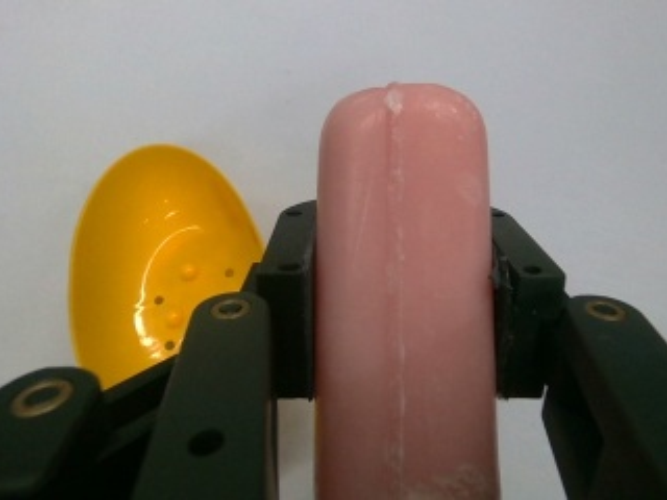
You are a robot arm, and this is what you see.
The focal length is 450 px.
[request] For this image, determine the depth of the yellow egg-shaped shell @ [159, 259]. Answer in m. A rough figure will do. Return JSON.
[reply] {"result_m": 0.20}
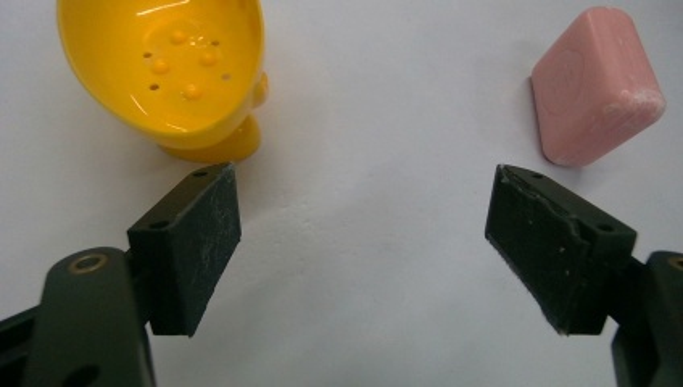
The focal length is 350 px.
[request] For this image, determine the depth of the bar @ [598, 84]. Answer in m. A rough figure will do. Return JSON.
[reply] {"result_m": 0.17}
